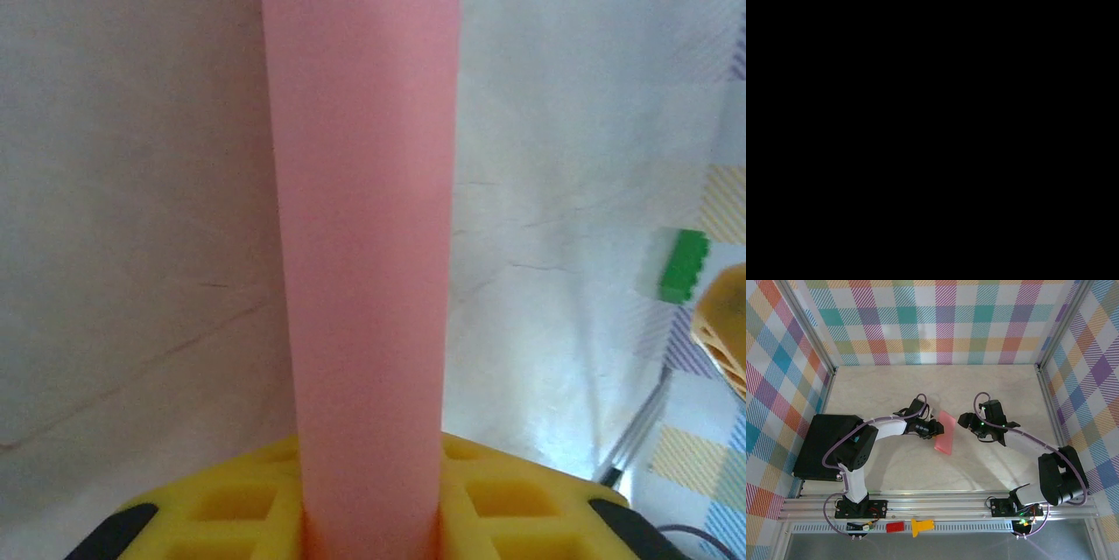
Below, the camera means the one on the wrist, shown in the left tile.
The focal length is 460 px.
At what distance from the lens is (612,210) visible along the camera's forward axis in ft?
0.905

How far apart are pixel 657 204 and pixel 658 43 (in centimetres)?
12.5

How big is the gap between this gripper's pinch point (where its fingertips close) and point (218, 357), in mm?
40

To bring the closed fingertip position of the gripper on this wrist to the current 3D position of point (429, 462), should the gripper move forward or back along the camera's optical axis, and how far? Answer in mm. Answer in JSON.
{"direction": "back", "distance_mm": 34}

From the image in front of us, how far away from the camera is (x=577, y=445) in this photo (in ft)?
1.130

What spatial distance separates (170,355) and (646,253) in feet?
1.230

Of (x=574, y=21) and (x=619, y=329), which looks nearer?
(x=574, y=21)

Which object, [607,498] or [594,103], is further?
[594,103]

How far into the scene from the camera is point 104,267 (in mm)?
82

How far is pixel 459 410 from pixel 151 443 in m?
0.129

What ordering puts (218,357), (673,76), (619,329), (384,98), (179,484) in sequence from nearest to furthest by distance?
(384,98), (179,484), (218,357), (673,76), (619,329)

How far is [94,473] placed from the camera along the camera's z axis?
89mm

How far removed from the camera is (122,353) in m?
0.088

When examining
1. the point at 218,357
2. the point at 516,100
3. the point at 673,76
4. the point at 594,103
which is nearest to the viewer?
the point at 218,357

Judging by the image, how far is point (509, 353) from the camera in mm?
215

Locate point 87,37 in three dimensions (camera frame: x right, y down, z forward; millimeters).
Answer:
(-44, -39, 72)

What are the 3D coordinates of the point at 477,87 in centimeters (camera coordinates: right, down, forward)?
(3.6, -6.4, 14.9)

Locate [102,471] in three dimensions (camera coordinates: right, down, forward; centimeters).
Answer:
(-5.3, 3.8, 9.0)

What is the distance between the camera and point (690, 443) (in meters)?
0.613

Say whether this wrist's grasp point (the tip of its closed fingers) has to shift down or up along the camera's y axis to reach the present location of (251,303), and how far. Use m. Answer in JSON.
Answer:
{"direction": "up", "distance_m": 0.030}

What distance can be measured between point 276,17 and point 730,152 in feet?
2.033

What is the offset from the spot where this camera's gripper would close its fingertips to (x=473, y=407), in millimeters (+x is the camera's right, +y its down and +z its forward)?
(47, 20, 109)

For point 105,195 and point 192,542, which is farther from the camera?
point 105,195

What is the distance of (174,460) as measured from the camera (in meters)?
0.101

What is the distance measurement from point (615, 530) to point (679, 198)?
0.430m

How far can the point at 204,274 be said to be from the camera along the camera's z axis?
0.315 feet

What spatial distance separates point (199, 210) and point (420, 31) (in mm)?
60
